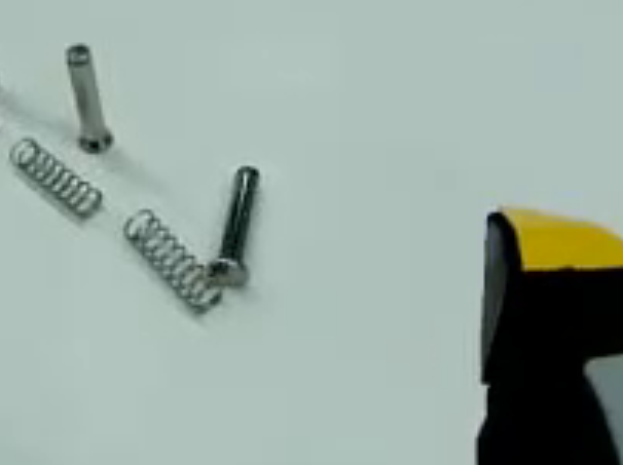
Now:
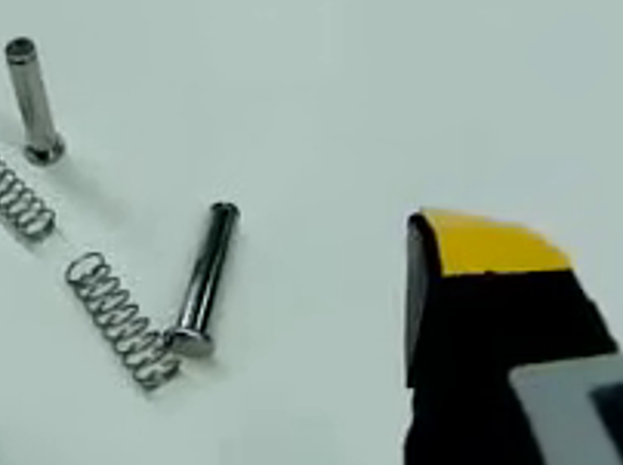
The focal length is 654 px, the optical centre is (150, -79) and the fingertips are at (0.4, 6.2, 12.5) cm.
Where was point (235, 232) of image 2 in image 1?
[258, 188]
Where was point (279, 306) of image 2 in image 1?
[298, 243]
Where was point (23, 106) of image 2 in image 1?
[79, 103]
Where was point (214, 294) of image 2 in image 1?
[245, 236]
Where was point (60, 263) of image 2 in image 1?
[115, 225]
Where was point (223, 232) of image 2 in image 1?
[249, 189]
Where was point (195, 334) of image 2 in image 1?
[234, 264]
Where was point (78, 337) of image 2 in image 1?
[133, 281]
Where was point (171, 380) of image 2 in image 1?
[216, 304]
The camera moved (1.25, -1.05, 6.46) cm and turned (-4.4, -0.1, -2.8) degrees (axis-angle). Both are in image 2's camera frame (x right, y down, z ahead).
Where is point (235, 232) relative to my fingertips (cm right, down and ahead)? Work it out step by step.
Match in image 1: (258, 188)
Lens distortion: significant, but it mostly cancels in the depth
Corrected for the turn = (258, 188) rotated by (4.4, 0.1, 2.8) degrees = (245, 136)
Shift in y = 136 - 232 = -96 px
Pixels from centre = 136 - (-79) = 215 px
Depth = (focal length * move down - pixels from centre * move ahead) / shift = (654 * (-1.05) - 215 * 6.46) / (-96) = (-686.7 - 1388.9) / (-96) = -2075.6 / (-96) = 21.6 cm
Right of the camera: about 3.1 cm
Down from the camera: about 11.2 cm
Offset = (right, down, depth) - fingertips = (3.1, 11.2, 21.6) - (0.4, 6.2, 12.5) = (2.7, 5.0, 9.1) cm
Is that point where the fingertips would close? no
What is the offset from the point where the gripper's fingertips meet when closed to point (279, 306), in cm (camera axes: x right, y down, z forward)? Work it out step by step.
Match in image 1: (298, 243)
Lens distortion: too large to triangulate
Depth by eye: about 18.7 cm
Right of the camera: about 4.3 cm
Down from the camera: about 12.8 cm
Offset = (right, down, depth) - fingertips = (4.3, 12.8, 18.7) - (0.4, 6.2, 12.5) = (3.9, 6.6, 6.2) cm
Is that point where the fingertips would close? no
